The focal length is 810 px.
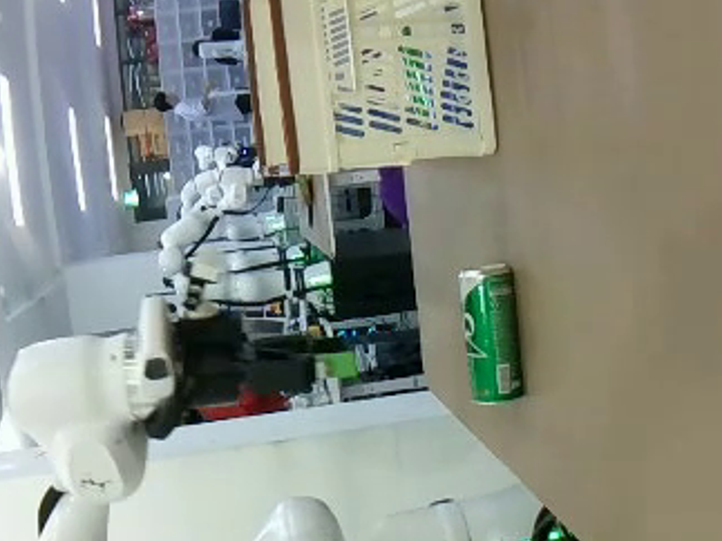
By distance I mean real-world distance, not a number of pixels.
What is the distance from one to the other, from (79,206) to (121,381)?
478.9 centimetres

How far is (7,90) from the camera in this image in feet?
13.353

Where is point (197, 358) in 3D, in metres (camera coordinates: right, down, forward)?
(-0.153, 0.081, 0.746)

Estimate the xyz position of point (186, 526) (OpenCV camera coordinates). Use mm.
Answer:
(-397, 570, 1740)

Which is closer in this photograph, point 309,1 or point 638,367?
point 638,367

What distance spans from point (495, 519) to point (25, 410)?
580 mm

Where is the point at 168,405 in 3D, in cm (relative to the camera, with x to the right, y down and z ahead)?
(-17.9, 12.3, 73.4)

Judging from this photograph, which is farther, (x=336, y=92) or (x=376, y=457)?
(x=376, y=457)

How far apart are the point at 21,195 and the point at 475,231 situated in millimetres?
3938

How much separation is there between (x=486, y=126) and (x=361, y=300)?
7.115 ft

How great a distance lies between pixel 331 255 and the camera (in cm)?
276.3

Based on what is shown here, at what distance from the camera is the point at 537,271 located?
69.4cm

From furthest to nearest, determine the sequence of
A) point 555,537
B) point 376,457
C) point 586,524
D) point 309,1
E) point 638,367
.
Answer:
point 376,457 > point 555,537 > point 309,1 > point 586,524 > point 638,367

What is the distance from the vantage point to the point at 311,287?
2700 mm

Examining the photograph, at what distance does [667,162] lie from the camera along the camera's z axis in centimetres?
46.0

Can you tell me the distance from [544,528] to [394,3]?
616mm

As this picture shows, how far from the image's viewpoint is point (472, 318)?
76.2 centimetres

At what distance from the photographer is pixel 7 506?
5.601 ft

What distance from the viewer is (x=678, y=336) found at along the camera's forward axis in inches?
18.36

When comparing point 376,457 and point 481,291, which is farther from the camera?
point 376,457

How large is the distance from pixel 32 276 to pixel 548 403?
4116mm

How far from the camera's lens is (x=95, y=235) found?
17.694 ft

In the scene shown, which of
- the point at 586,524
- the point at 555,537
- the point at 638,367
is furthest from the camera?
the point at 555,537
